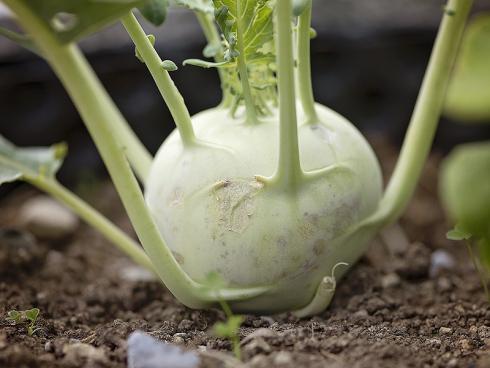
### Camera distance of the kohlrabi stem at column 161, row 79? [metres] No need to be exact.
The camera is 0.38 m from the kohlrabi stem at column 161, row 79.

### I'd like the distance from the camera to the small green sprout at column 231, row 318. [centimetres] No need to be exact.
About 34 cm from the camera.

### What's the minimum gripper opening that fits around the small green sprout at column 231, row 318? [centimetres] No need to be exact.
roughly 1 cm

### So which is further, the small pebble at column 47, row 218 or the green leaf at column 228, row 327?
It would be the small pebble.

